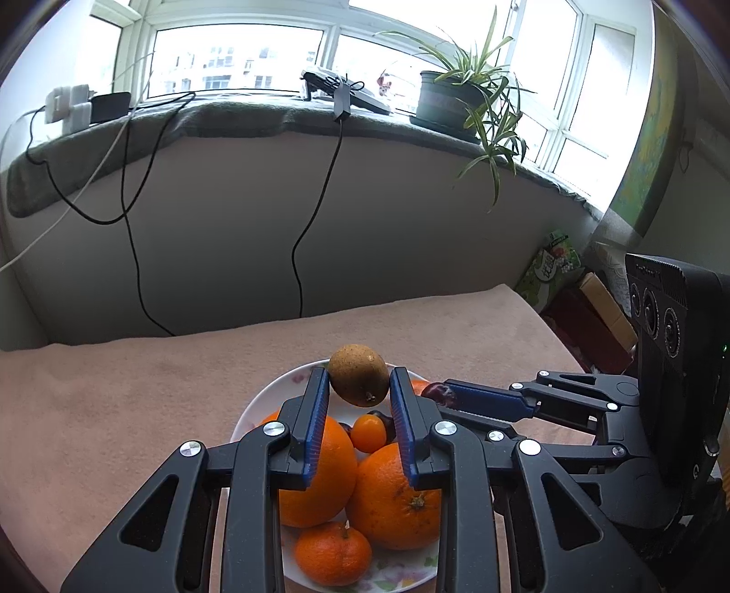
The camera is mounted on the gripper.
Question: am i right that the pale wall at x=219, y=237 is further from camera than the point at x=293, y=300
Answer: no

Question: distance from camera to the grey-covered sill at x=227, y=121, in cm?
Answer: 23.7 centimeters

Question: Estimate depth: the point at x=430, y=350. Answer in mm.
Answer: 291 millimeters

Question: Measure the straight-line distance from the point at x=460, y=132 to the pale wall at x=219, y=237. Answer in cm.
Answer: 42.4 centimeters

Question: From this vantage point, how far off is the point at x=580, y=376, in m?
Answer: 0.136 meters

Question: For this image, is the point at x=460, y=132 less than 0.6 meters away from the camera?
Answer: yes

